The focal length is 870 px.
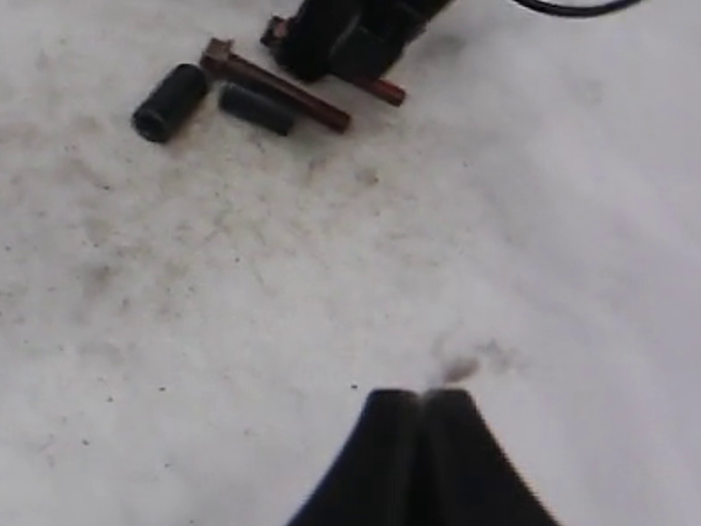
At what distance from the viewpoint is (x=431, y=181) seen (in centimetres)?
42.0

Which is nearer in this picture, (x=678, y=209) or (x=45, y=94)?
(x=45, y=94)

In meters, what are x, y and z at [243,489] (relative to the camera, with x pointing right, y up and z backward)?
(-0.037, -0.079, -0.314)

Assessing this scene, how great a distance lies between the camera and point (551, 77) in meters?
0.497

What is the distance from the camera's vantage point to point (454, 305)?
15.33 inches

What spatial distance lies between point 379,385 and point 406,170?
113mm

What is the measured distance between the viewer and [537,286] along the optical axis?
41.5 centimetres

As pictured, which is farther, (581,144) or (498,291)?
(581,144)

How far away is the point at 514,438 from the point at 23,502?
0.620 ft

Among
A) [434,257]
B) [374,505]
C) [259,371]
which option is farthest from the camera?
[434,257]

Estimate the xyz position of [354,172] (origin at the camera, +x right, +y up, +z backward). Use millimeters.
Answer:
(2, 42, -403)

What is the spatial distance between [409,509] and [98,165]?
286 millimetres

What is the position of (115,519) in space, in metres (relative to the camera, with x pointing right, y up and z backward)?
(-0.075, -0.082, -0.294)

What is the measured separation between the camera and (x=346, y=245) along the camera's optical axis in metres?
0.382

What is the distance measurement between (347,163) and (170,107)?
8.7 centimetres

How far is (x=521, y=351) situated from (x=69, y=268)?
19.4cm

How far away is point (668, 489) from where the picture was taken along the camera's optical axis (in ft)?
1.271

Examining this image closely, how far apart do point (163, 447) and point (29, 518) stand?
4.6cm

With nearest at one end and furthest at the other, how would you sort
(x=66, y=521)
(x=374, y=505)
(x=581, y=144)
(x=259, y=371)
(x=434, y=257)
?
1. (x=374, y=505)
2. (x=66, y=521)
3. (x=259, y=371)
4. (x=434, y=257)
5. (x=581, y=144)

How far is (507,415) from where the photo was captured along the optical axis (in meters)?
0.372

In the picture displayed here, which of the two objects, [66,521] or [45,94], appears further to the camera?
[45,94]

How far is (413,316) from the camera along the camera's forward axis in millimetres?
377

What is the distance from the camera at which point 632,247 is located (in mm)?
455
